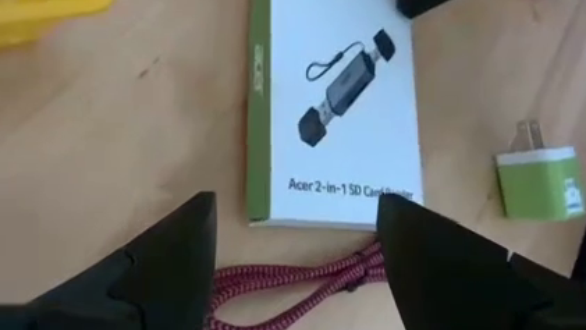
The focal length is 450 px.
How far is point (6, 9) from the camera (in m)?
0.094
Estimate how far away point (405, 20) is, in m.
0.221
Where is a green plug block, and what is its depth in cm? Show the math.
Pixel: (540, 181)
Edges: (531, 121), (546, 221)
Apparent size = √((546 - 531)² + (221 - 121)²) = 101 px
True size ≈ 5.9 cm
Depth = focal length · true size / apparent size = 450 · 5.9 / 101 = 26.3 cm
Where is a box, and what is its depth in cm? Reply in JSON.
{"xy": [333, 126], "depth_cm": 18.3}
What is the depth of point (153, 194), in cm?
16.0
